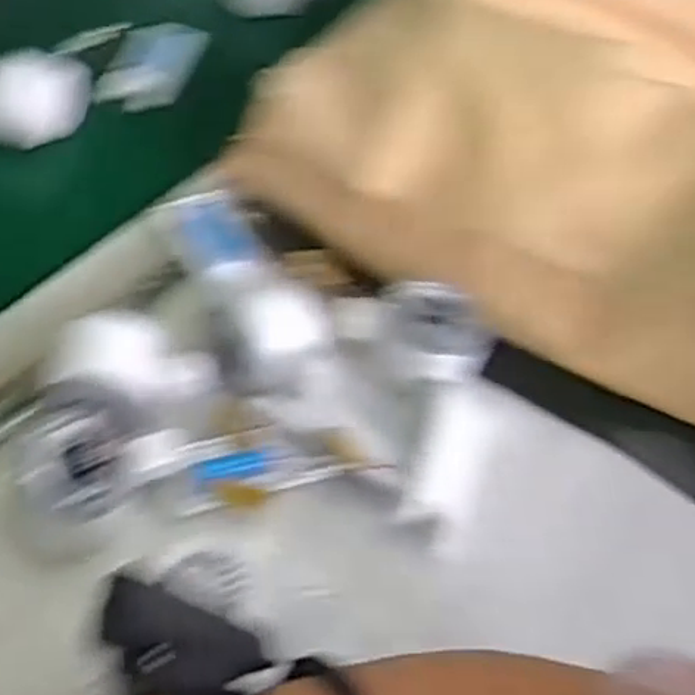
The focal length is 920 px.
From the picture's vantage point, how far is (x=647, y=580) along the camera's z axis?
0.557 m

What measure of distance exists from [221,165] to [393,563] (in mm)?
310

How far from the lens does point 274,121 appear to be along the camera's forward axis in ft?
2.147

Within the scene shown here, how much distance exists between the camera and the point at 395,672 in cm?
49.3

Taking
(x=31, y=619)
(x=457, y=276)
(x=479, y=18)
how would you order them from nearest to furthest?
1. (x=31, y=619)
2. (x=457, y=276)
3. (x=479, y=18)

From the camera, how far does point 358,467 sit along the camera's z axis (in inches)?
20.88

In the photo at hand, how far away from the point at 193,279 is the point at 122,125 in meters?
0.320

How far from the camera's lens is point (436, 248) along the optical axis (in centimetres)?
58.8

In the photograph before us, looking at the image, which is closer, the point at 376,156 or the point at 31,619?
the point at 31,619

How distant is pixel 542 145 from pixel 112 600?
0.444 m

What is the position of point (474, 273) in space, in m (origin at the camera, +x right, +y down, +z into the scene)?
(0.075, -0.047, 0.578)

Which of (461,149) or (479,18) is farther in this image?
(479,18)

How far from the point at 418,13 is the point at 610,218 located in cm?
23.1

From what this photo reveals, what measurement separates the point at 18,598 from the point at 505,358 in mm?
329

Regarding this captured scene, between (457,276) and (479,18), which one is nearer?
(457,276)

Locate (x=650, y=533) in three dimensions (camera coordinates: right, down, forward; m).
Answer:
(0.167, 0.102, 0.570)

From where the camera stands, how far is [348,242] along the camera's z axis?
62.6 cm

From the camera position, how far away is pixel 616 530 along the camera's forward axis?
0.569m

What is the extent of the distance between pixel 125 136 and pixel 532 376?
465 millimetres

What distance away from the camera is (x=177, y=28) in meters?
0.737

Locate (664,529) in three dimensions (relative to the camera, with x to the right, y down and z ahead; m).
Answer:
(0.176, 0.100, 0.572)

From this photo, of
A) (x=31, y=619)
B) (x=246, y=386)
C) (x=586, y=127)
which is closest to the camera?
(x=31, y=619)

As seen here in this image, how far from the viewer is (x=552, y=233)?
0.653 meters
